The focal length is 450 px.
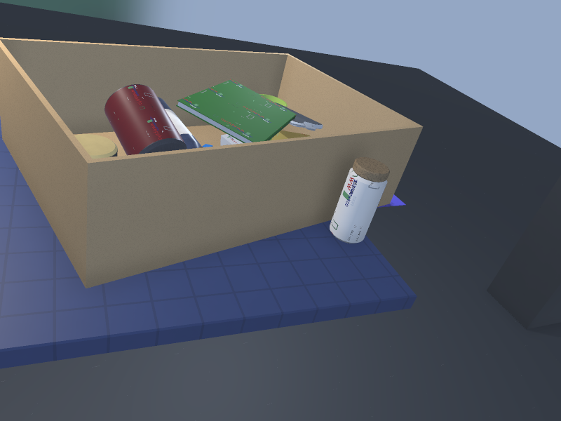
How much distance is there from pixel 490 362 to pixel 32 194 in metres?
1.74

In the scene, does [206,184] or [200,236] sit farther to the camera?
[200,236]

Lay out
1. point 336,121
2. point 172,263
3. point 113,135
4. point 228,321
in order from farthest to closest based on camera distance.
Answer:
point 336,121
point 113,135
point 172,263
point 228,321

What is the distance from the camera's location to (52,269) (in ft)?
1.79

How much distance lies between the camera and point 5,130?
0.73 meters

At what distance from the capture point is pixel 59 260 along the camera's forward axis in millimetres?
562

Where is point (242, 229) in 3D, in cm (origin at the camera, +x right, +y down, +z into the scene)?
(-5.5, 2.8, 65.9)

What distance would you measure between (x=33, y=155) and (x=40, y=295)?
0.21 m

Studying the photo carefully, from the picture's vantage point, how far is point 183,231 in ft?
1.91

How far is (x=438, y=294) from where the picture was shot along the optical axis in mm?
2053

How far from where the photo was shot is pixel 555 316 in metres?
2.03

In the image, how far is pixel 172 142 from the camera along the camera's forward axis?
56.8cm

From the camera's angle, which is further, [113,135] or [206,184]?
[113,135]

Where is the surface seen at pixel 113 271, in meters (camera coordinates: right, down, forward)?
(-0.203, 0.074, 0.546)

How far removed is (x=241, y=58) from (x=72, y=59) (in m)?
0.35

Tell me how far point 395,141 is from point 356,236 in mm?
189

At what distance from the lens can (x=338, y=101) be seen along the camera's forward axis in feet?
3.14

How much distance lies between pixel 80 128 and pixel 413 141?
0.62 m

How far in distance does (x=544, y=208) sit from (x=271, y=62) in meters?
1.47

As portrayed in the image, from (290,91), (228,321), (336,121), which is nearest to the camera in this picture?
(228,321)

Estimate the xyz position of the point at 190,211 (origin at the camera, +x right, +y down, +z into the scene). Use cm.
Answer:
(-11.5, 0.1, 57.1)

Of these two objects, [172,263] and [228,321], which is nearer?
[228,321]

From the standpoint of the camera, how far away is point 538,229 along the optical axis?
1923 millimetres
